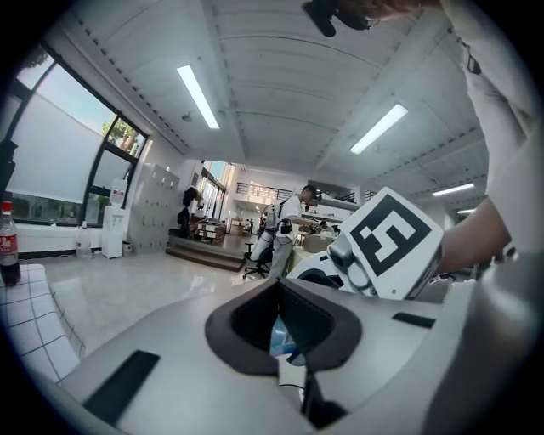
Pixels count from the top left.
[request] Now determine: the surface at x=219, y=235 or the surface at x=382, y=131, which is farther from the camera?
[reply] surface at x=219, y=235
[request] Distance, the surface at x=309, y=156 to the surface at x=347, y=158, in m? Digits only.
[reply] 0.91
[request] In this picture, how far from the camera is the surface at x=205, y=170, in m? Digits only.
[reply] 4.33
